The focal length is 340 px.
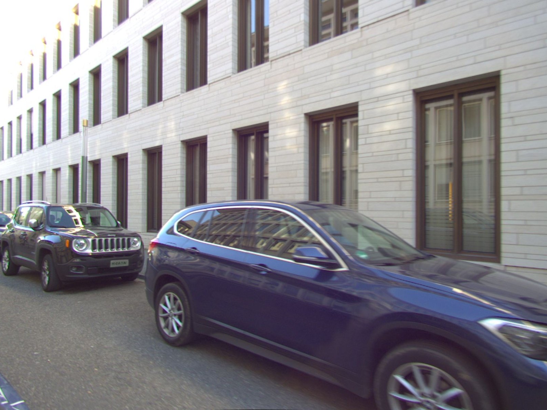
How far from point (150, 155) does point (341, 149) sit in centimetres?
783

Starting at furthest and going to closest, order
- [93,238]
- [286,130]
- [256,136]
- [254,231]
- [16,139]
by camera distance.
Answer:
[16,139] → [256,136] → [286,130] → [93,238] → [254,231]

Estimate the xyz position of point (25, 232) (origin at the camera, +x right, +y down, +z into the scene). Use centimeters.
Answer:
(-519, 55, 693)

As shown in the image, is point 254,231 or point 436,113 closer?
point 254,231

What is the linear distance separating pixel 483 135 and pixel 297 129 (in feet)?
12.0

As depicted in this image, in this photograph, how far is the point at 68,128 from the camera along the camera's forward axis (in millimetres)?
16927

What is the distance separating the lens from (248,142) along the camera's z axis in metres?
9.89

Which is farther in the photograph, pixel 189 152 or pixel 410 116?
pixel 189 152

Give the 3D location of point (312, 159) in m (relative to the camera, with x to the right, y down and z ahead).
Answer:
(0.91, -1.04, 7.97)

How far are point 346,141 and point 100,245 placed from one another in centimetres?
554

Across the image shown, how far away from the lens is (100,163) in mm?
14663

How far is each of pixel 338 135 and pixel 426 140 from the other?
186 centimetres

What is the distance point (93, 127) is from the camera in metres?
15.0

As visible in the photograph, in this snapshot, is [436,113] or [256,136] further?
[256,136]

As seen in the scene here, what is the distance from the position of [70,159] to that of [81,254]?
13.1 metres

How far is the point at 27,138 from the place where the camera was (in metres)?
21.6

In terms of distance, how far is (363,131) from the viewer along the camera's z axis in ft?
25.0

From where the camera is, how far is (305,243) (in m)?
4.00

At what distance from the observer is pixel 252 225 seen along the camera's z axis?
324 cm

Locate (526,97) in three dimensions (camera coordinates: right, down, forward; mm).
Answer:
(3831, -1583, 5329)

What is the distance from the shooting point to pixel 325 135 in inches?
320

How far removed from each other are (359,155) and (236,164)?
3.43 m

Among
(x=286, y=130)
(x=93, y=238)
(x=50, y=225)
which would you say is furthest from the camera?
(x=286, y=130)
